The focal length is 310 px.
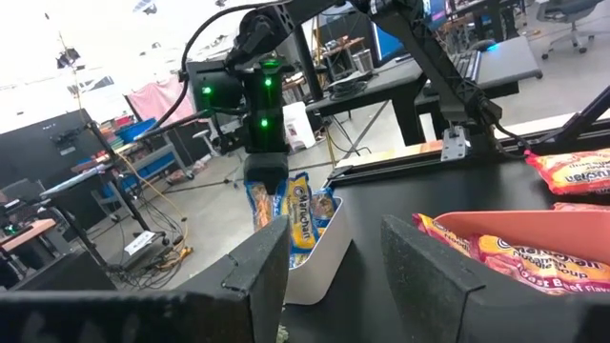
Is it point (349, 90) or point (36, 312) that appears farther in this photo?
point (349, 90)

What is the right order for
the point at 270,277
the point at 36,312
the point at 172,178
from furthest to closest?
the point at 172,178 → the point at 270,277 → the point at 36,312

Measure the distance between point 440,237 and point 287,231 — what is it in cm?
32.0

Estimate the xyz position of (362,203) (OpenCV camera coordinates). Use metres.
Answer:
(0.123, 0.065, 0.695)

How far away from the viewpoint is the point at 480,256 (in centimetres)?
35.4

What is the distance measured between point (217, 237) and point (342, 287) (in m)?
2.518

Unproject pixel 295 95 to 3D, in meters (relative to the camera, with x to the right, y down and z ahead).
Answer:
(-0.176, -1.179, 4.634)

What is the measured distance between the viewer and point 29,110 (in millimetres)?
4325

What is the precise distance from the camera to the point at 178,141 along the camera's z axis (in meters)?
5.083

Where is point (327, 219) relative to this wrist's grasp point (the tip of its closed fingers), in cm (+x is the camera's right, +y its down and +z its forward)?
(2.6, 6.4, 45.8)

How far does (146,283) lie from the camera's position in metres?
2.545

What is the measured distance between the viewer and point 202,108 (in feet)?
1.344

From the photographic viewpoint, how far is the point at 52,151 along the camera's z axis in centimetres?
263.8

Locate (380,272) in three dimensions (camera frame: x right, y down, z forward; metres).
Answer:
(0.115, 0.154, 0.485)

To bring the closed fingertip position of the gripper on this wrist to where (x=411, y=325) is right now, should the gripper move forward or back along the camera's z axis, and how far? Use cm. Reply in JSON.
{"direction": "back", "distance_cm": 2.9}

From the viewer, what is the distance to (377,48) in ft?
2.999

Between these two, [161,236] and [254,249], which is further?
[161,236]

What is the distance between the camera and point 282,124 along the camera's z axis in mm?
466

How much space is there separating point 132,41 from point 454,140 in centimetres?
569.6

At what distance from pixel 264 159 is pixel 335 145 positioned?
10.822 feet

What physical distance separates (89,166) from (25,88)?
271.8cm

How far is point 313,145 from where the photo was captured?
408.6 centimetres

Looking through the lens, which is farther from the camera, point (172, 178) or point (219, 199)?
point (172, 178)

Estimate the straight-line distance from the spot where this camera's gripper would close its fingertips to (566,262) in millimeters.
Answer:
356

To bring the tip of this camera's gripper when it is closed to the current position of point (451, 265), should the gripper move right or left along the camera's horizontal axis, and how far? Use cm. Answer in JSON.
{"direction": "right", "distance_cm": 2.2}

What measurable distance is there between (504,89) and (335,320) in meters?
0.860

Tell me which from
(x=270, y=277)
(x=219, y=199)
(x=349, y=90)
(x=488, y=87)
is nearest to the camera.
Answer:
(x=270, y=277)
